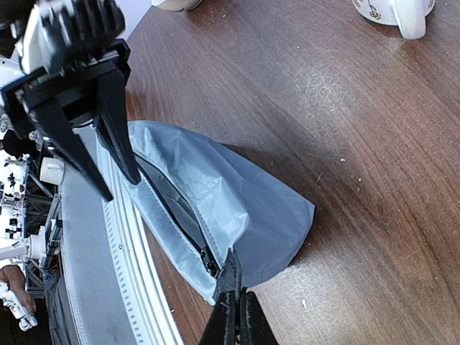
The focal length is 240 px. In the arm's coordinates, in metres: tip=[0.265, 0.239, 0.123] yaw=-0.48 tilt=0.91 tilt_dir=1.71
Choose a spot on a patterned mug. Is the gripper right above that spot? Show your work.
Patterned mug: at (405, 14)
Spot straight below the gripper: (321, 268)
Offset right in the picture ≈ 0.110 m
Offset up in the picture ≈ 0.166 m
Picture right, in the arm's axes = (cos(yaw), sin(yaw)) = (cos(-0.48), sin(-0.48)) = (0.887, -0.462)
Picture up, in the arm's axes = (-sin(yaw), cos(yaw)) = (0.462, 0.887)
Move = offset right × picture right + offset up × picture up = 0.110 × (0.887, -0.462) + 0.166 × (0.462, 0.887) = (0.174, 0.096) m
Goal = tip + move = (0.265, 0.239) + (0.174, 0.096) = (0.439, 0.335) m
Distance to move = √(0.174² + 0.096²) = 0.199 m
Lined up (within 0.02 m)? 0.199 ≥ 0.02, so no
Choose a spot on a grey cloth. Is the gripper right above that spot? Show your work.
Grey cloth: at (198, 187)
Spot straight below the gripper: (321, 268)
Offset right in the picture ≈ -0.051 m
Offset up in the picture ≈ 0.061 m
Picture right, in the arm's axes = (cos(yaw), sin(yaw)) = (cos(-0.48), sin(-0.48)) = (0.887, -0.462)
Picture up, in the arm's axes = (-sin(yaw), cos(yaw)) = (0.462, 0.887)
Move = offset right × picture right + offset up × picture up = -0.051 × (0.887, -0.462) + 0.061 × (0.462, 0.887) = (-0.017, 0.078) m
Goal = tip + move = (0.265, 0.239) + (-0.017, 0.078) = (0.248, 0.317) m
Distance to move = √((-0.017)² + 0.078²) = 0.080 m
Lined up (within 0.02 m)? 0.080 ≥ 0.02, so no
